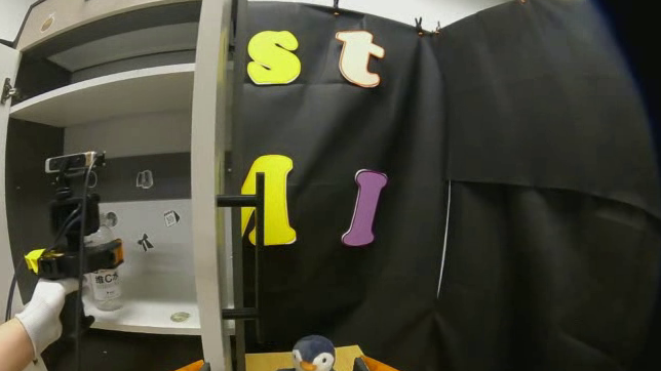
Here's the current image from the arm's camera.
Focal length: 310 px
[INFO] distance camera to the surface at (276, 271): 98.2cm.
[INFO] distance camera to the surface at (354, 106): 108.9cm.
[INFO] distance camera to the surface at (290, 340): 100.1cm.
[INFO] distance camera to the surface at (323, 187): 104.3cm.
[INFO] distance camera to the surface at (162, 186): 57.2cm.
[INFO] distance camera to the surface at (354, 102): 108.9cm.
